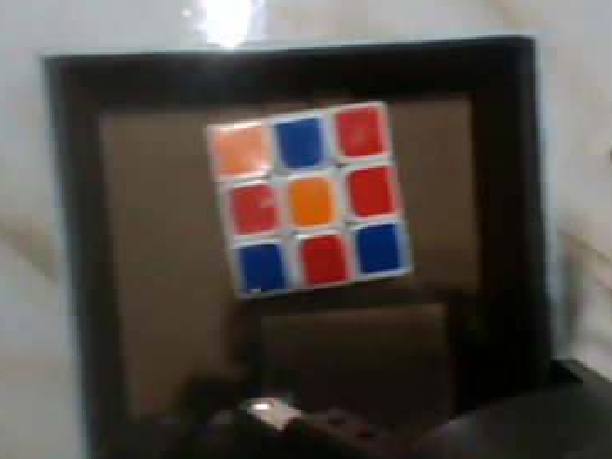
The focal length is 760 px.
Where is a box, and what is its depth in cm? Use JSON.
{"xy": [162, 316], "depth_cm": 29.3}
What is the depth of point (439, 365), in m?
0.237
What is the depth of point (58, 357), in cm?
29.3
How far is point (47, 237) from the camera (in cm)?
28.9
